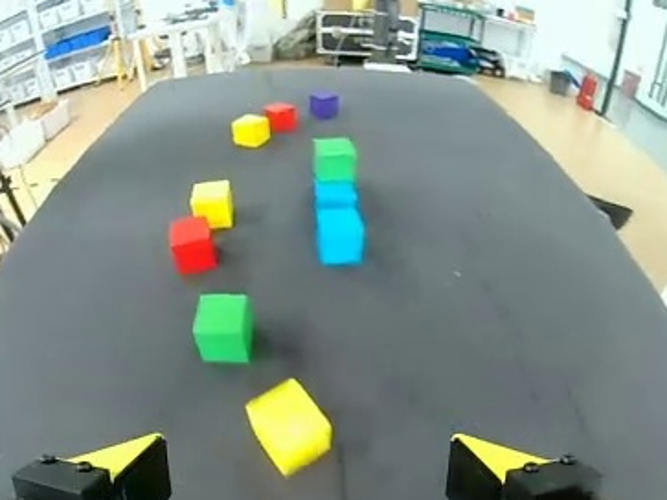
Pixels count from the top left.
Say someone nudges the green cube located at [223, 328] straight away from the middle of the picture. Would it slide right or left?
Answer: left
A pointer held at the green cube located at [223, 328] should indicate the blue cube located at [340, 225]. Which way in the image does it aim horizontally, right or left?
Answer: right
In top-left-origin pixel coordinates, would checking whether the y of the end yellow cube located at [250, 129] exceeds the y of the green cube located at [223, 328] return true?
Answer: no
